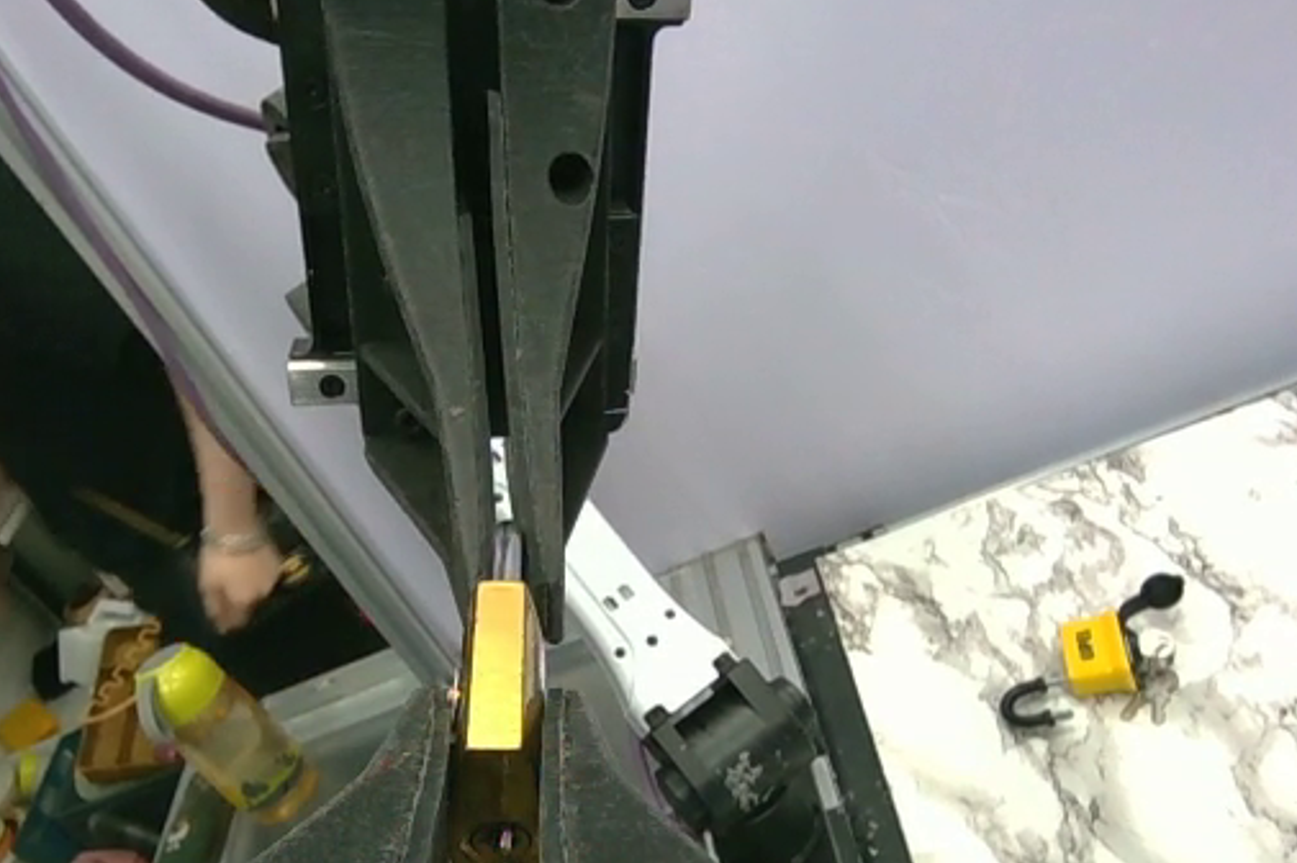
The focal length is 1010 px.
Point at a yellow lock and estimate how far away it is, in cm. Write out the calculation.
Location: (1095, 640)
Opposite edges: (1085, 620), (1106, 694)
Span in pixels = √((1106 - 1085)² + (694 - 620)²) = 77 px
Physical span ≈ 4.5 cm
Depth = focal length × physical span / span in pixels = 1010 × 4.5 / 77 = 59.0 cm
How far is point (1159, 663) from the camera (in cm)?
58.9
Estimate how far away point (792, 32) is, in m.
0.600
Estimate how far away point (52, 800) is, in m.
2.175
